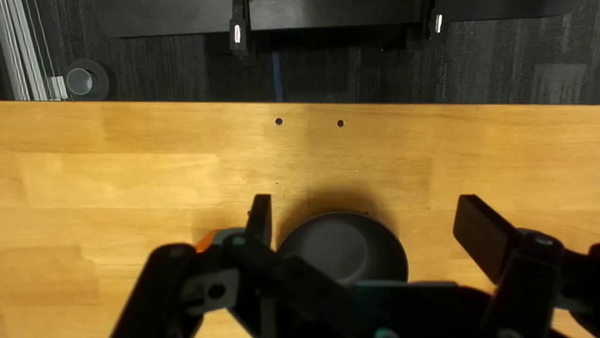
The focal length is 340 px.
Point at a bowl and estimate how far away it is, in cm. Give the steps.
Location: (342, 249)
Endpoints: (279, 247), (402, 247)
Span in pixels = 402 − 279 = 123 px
Actual span ≈ 16.0 cm
Depth = focal length × actual span / span in pixels = 340 × 16.0 / 123 = 44.2 cm
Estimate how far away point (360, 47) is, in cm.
113.6
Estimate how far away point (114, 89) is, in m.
1.181
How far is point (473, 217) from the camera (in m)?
0.145
